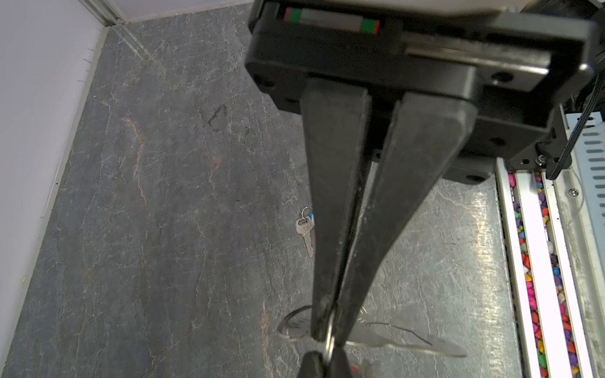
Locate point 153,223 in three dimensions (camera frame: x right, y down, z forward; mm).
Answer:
(-231, 51, 463)

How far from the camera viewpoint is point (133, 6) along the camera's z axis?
660mm

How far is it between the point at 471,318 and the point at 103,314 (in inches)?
19.77

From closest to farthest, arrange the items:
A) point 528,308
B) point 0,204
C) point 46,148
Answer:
point 528,308, point 0,204, point 46,148

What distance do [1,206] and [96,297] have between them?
217mm

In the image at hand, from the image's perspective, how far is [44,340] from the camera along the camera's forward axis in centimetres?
44.5

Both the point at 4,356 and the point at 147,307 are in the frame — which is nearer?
the point at 147,307

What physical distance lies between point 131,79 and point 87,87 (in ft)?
0.330

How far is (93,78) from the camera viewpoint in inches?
24.08

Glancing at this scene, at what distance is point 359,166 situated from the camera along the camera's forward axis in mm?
90

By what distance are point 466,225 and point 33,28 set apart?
77.9cm

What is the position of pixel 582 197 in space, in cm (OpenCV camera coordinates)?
(33.6, 1.0, 32.5)

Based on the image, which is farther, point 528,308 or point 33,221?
point 33,221

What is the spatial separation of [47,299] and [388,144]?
0.595m

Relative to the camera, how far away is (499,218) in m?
0.341

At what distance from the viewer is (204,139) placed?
19.34 inches

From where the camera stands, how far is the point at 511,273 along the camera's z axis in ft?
1.067

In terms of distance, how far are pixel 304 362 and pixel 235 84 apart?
19.48 inches

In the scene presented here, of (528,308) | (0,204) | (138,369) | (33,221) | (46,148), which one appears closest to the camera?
(528,308)

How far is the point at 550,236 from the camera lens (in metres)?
0.325

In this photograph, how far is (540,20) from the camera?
7.9cm

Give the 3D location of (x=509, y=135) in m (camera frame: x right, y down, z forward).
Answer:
(0.074, -0.018, 0.100)

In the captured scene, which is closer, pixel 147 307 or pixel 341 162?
pixel 341 162
